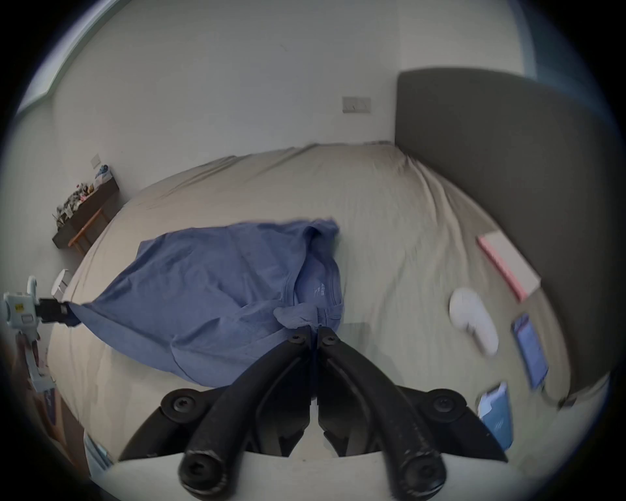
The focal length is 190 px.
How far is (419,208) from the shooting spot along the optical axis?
47.9cm

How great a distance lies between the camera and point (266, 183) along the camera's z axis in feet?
2.164

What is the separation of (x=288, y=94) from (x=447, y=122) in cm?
85.5

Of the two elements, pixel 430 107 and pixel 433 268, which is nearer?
pixel 433 268

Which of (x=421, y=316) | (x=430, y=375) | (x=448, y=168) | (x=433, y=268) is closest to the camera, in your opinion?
(x=430, y=375)

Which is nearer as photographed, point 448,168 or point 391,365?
point 391,365

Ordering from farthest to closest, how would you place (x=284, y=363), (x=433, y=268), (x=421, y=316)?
(x=433, y=268)
(x=421, y=316)
(x=284, y=363)

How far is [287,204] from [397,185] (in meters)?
0.390

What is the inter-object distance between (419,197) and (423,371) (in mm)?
510

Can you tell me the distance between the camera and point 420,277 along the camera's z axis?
0.321 meters

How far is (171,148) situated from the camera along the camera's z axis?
3.074 ft

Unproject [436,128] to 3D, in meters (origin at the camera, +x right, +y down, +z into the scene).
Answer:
(0.560, -0.554, 0.597)

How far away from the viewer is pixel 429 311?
269 mm

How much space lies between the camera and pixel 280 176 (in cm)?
69.3

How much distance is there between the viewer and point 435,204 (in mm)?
490

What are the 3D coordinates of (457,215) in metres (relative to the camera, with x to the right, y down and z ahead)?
(0.432, -0.106, 0.440)

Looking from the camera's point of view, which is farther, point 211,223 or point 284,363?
point 211,223

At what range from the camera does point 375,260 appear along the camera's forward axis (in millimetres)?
361

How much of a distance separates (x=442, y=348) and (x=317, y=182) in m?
0.599

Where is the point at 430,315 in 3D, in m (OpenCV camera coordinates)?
(0.201, 0.111, 0.265)

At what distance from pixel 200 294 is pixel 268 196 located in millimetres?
395

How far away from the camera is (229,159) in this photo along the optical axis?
1014mm

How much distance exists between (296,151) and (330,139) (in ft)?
0.913
